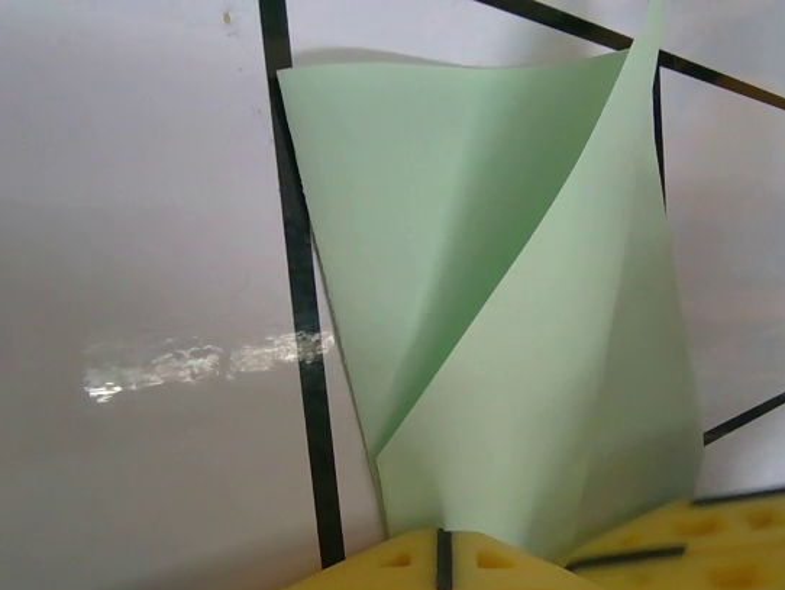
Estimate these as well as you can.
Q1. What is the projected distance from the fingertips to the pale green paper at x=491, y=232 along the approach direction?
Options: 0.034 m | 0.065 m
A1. 0.034 m

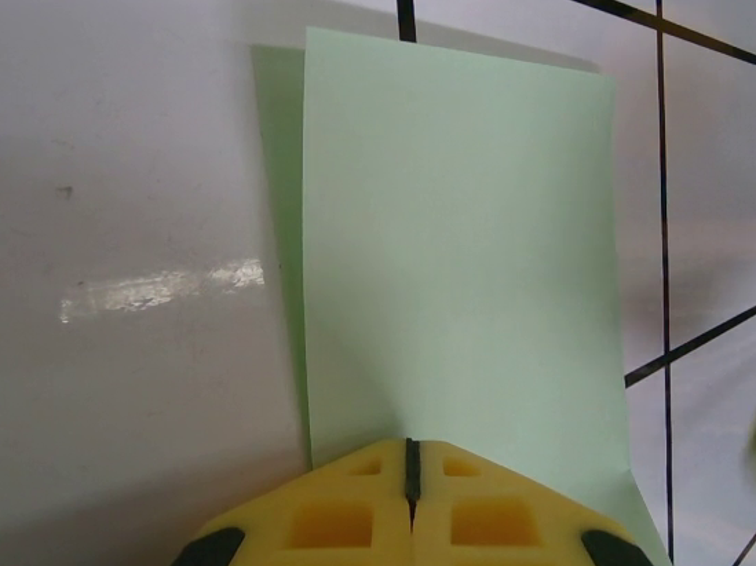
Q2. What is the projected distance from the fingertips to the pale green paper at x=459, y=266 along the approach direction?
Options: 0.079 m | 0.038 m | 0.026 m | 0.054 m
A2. 0.026 m

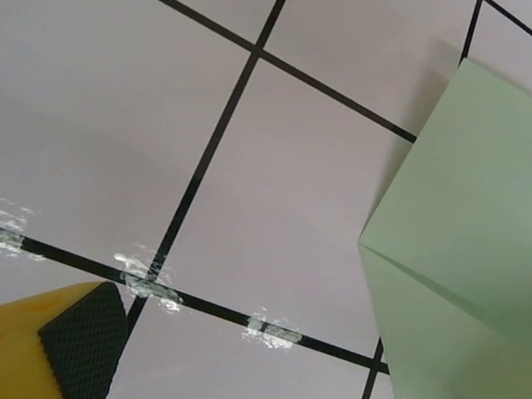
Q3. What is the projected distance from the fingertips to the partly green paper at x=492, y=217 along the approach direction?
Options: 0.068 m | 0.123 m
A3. 0.123 m

